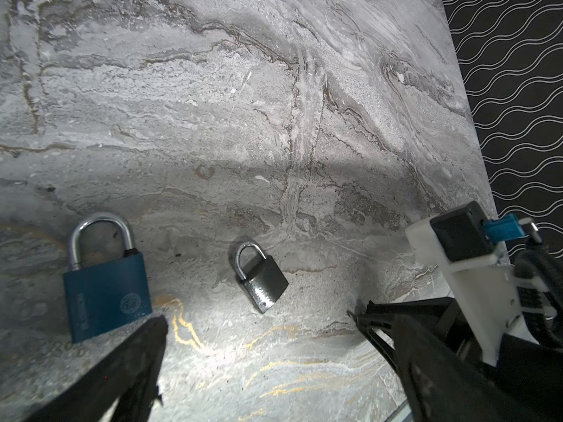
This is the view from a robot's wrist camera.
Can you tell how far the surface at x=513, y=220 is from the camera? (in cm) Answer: 15.0
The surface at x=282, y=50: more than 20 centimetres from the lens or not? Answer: yes
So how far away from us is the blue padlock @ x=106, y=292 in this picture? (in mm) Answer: 132
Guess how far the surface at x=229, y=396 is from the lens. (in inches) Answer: 6.9
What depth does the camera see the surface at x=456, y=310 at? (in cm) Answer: 19.0
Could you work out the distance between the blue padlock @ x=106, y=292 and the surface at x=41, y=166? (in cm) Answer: 7.8
